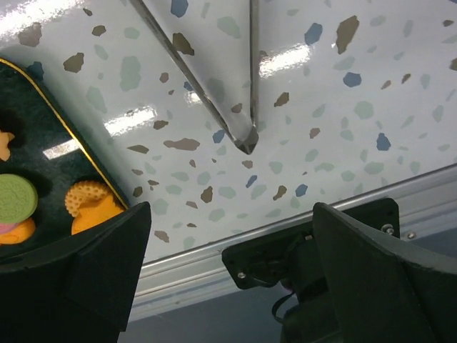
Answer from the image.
1. With x increasing rightward, is the step dx from the dark tray seen at (31,114) to the image centre positive?
A: yes B: no
A
2. After giving the photo a quarter turn to the right, is the gripper above or below the orange cookie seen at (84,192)?
A: above B: below
B
3. In an upside-down mirrored copy of this picture, flipped only top to bottom, which half holds the orange cookie: left or right?
A: right B: left
B
